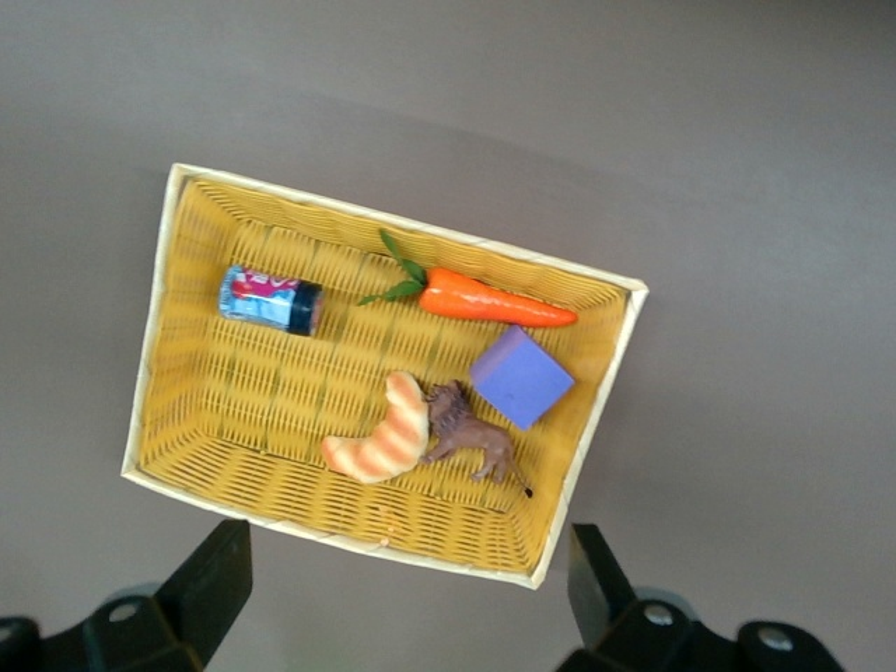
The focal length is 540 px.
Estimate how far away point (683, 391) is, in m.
0.522
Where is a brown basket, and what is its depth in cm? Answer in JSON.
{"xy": [238, 399], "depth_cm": 51.8}
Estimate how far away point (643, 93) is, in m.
0.471
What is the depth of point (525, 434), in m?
0.522
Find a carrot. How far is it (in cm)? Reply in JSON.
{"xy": [450, 294], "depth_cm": 46.7}
